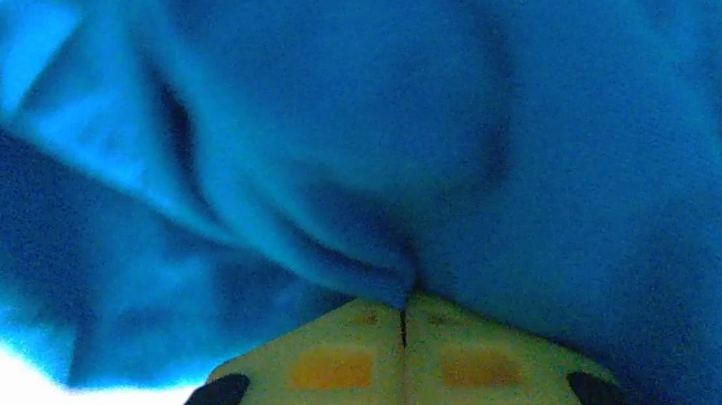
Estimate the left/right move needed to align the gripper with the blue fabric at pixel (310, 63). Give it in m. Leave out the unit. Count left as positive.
+0.016
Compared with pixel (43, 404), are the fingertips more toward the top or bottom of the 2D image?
top
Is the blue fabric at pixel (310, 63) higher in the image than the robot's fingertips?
yes
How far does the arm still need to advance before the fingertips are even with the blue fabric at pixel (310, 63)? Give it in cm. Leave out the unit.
1.3
